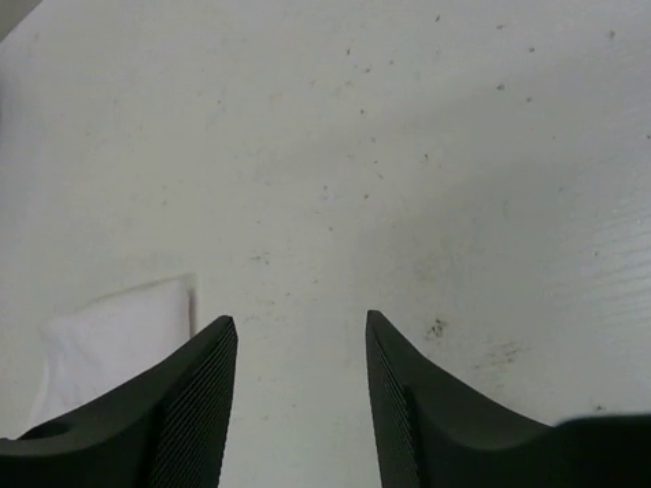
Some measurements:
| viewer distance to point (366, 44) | 29.1 centimeters |
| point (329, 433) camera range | 25.1 centimeters |
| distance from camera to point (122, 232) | 39.2 centimeters |
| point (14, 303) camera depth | 47.4 centimeters |
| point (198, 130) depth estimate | 36.4 centimeters |
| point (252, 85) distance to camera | 34.0 centimeters |
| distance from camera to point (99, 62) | 47.6 centimeters |
